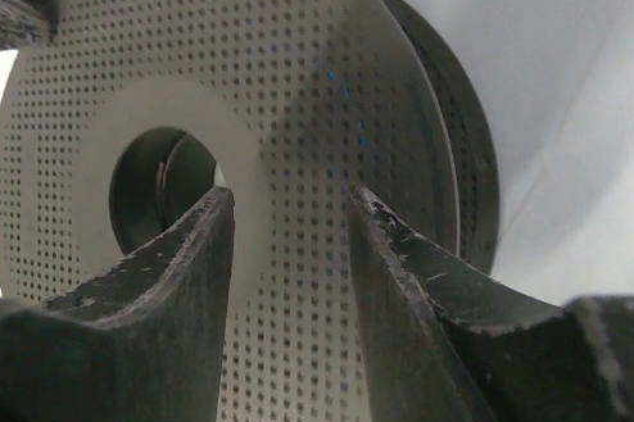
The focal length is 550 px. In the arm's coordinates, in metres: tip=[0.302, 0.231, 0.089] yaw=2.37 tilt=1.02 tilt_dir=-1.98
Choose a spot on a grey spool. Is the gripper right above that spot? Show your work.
Grey spool: pixel (232, 44)
Going straight down, the gripper lands at: (318, 192)
Error right in the picture: about -0.028 m
Error up in the picture: about 0.046 m
Picture right, in the arm's axes = (cos(yaw), sin(yaw)) = (cos(2.37), sin(2.37)) = (-0.717, 0.697)
Picture up, in the arm's axes = (-sin(yaw), cos(yaw)) = (-0.697, -0.717)
Move = error right * picture right + error up * picture up = -0.028 * (-0.717, 0.697) + 0.046 * (-0.697, -0.717) = (-0.012, -0.052) m
New position = tip + move = (0.302, 0.231) + (-0.012, -0.052) = (0.290, 0.179) m
Distance to move = sqrt((-0.012)^2 + (-0.052)^2) = 0.053 m
Lined up (within 0.02 m)? 0.053 >= 0.02, so no
